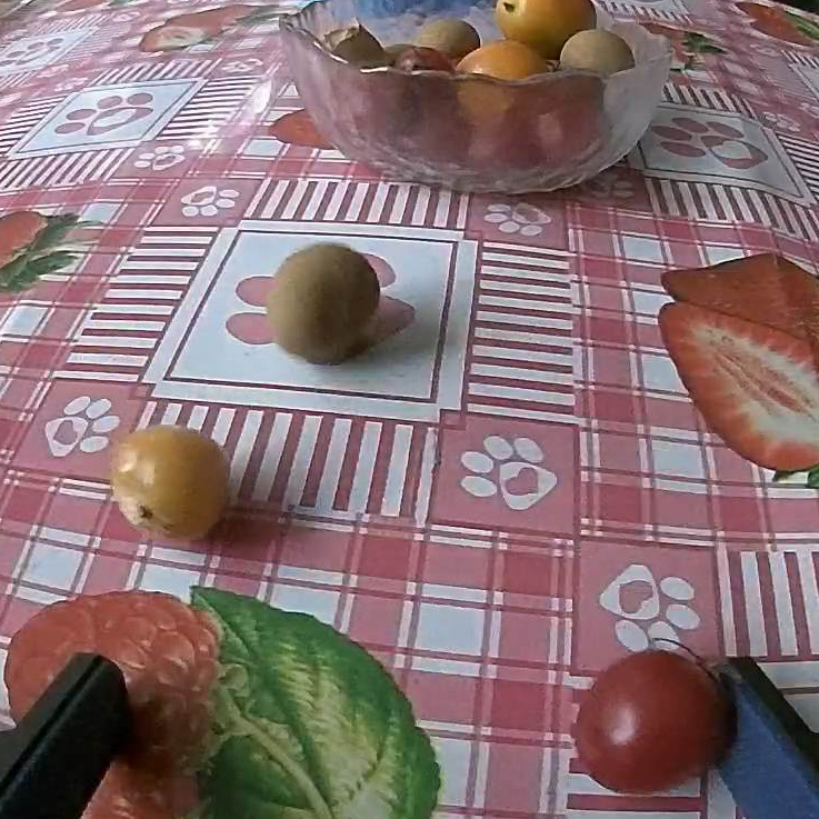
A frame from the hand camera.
In a re-render with exponential distance fog, which would show stronger contrast, the red tomato located at (653, 721) or the brown fruit located at (323, 305)?
the red tomato
From the viewpoint of someone looking back toward the camera, is the brown fruit located at (323, 305) left of the red tomato located at (653, 721)?
no
Suppose the brown fruit located at (323, 305) leans over sideways onto the yellow fruit located at (170, 480). Which side of the brown fruit located at (323, 305) should be propped, left or right, camera's view?
left
If you listed the objects in the order a Hebrew reader scans a line, which comes last, the red tomato located at (653, 721) or the yellow fruit located at (170, 480)?
the yellow fruit
Counting pixel rows from the top of the image, which of the brown fruit located at (323, 305) or the yellow fruit located at (170, 480) has the higher row index?
the yellow fruit
